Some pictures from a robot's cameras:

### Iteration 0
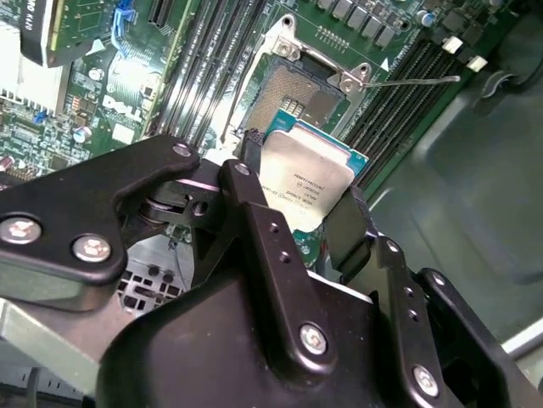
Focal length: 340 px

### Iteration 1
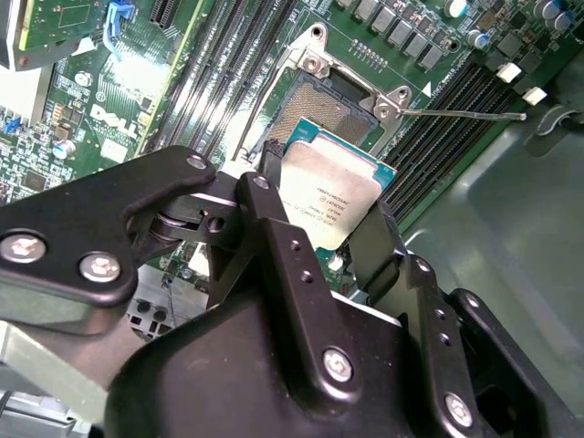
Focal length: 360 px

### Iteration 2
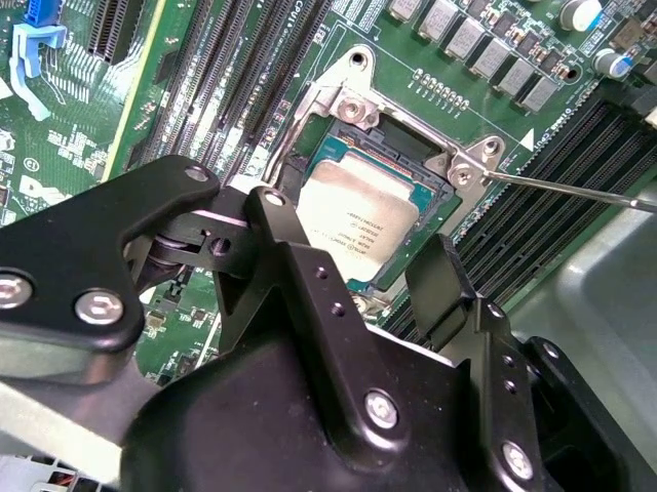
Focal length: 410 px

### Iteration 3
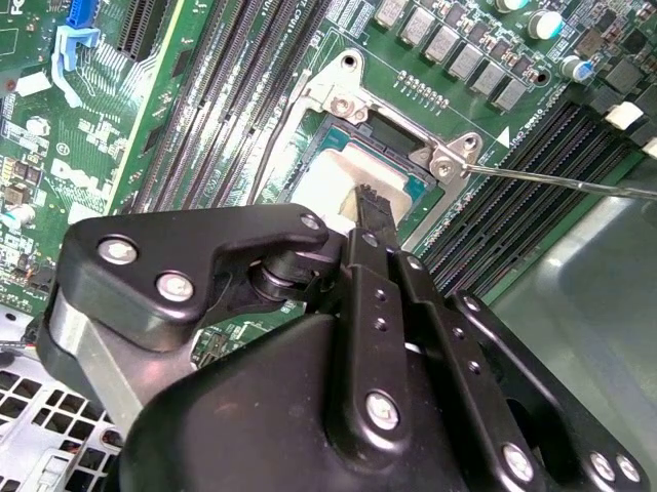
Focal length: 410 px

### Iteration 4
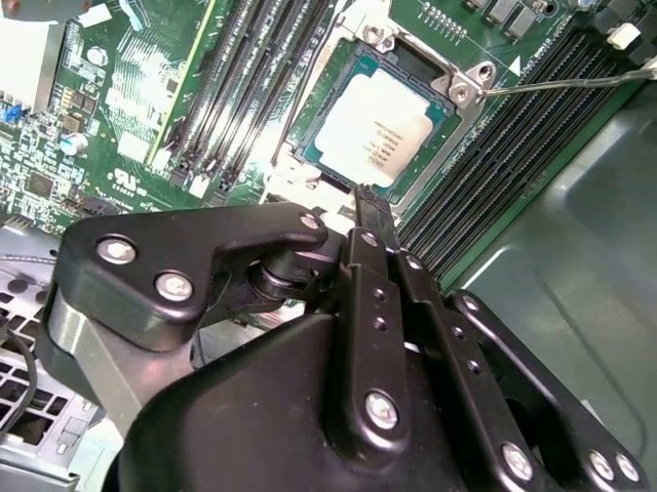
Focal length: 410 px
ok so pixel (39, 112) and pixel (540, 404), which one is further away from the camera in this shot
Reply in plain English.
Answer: Pixel (39, 112) is the more distant one.
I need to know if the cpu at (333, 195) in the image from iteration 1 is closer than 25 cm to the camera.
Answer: yep
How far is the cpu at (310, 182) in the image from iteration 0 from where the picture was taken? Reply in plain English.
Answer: I'd estimate 14.8 cm.
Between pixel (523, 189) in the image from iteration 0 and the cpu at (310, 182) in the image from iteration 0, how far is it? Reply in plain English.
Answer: About 10.3 cm, straight-line.
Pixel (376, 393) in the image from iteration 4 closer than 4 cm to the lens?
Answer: nope
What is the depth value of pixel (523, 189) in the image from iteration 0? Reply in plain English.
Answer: Roughly 15.7 cm from the viewpoint.
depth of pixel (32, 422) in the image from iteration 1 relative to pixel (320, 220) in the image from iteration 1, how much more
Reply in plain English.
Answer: Pixel (32, 422) in the image from iteration 1 sits 6.9 cm further back.
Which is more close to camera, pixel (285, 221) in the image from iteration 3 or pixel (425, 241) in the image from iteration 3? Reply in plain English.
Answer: Pixel (285, 221) in the image from iteration 3, by the look of it.
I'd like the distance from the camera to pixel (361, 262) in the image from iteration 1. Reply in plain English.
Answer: 14.0 cm from the camera.
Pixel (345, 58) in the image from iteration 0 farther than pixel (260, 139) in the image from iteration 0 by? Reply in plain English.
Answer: 6.1 cm more distance.
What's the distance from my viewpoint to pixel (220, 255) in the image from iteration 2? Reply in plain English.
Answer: The depth is 10.7 cm.
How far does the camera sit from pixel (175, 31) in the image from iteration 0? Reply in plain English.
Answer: Close to 19.8 cm.
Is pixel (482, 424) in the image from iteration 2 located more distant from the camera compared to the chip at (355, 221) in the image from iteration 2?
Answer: nope
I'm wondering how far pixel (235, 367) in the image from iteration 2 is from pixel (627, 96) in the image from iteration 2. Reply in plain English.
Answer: My estimate is 13.4 cm.
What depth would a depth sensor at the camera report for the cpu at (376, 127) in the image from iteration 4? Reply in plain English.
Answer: The cpu at (376, 127) in the image from iteration 4 sits about 18.2 cm away.
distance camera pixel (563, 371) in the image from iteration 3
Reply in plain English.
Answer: Roughly 15.2 cm from the viewpoint.
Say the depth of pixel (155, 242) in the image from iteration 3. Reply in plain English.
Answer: Estimated at 8.0 cm.
